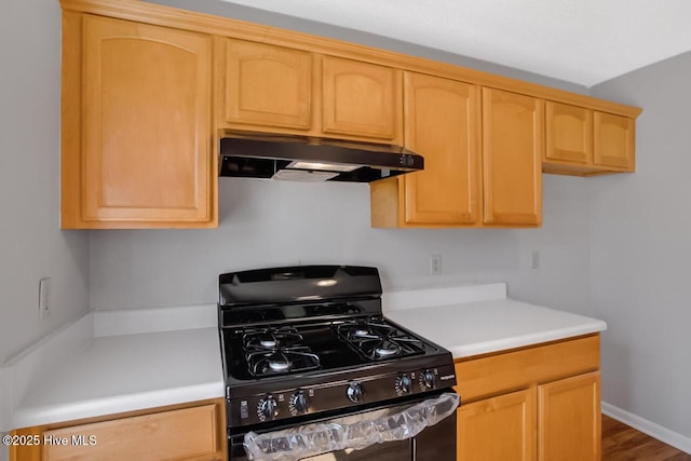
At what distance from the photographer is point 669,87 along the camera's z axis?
90.7 inches

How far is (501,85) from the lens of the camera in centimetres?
192

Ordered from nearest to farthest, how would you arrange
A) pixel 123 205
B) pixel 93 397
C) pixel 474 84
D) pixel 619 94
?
pixel 93 397 < pixel 123 205 < pixel 474 84 < pixel 619 94

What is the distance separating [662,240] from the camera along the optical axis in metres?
2.34

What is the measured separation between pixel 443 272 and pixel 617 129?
1.53m

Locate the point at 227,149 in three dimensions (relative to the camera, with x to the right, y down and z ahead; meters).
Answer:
(-0.41, -0.28, 1.24)

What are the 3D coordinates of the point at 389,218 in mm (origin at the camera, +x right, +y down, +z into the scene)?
(223, -61, 1832)

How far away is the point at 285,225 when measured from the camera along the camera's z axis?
185cm

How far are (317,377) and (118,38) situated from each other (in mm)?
1387

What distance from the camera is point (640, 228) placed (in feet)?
8.06

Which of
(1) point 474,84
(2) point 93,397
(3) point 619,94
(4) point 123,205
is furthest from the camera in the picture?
(3) point 619,94

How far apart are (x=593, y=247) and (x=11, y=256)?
10.9 feet

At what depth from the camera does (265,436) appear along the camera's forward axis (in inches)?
41.7

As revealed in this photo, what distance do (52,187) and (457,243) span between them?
2.01m

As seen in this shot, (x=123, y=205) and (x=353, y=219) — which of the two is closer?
(x=123, y=205)

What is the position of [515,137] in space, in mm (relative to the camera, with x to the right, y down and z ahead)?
(936, -511, 1979)

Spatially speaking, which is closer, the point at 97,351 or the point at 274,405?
the point at 274,405

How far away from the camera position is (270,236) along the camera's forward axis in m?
1.83

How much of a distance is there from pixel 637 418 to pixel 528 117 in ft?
7.27

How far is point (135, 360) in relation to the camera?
1.29 meters

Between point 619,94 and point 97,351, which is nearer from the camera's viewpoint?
point 97,351

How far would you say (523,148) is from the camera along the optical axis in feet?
6.57

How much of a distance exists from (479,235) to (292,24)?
168cm
